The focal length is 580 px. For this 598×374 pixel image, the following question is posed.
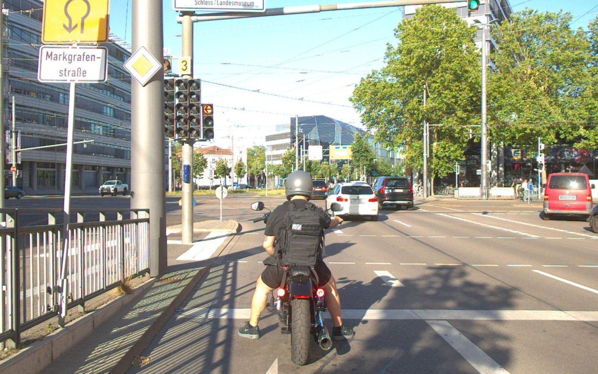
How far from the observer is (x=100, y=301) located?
6011 millimetres

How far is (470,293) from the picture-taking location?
820 centimetres

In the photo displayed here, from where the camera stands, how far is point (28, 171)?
76.2 m

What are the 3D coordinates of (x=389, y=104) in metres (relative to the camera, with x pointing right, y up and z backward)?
(9.78, 8.49, -62.27)

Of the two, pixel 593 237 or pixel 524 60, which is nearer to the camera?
pixel 593 237

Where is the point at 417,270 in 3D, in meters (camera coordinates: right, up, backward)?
(2.12, -1.41, -10.38)

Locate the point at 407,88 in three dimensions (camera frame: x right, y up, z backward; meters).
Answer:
(11.72, 10.09, -62.18)

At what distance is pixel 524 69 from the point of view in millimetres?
62672

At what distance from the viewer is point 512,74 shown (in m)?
64.0

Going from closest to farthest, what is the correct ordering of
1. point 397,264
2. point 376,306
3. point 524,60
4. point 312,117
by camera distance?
point 376,306
point 397,264
point 312,117
point 524,60

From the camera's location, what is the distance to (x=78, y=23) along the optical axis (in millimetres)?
5225

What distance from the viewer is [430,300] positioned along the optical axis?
301 inches

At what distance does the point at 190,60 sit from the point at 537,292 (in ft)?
30.5

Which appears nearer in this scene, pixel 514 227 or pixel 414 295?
pixel 414 295

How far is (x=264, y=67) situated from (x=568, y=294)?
1574cm

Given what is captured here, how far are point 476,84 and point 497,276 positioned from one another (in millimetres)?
54053

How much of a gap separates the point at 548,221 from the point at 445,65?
3859cm

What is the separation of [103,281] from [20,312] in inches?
48.7

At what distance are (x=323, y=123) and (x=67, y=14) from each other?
3838 cm

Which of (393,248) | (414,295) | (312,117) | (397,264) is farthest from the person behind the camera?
(312,117)

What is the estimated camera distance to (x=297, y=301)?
479cm

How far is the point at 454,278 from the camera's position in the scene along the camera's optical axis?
942cm

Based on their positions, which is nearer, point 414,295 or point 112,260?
point 112,260
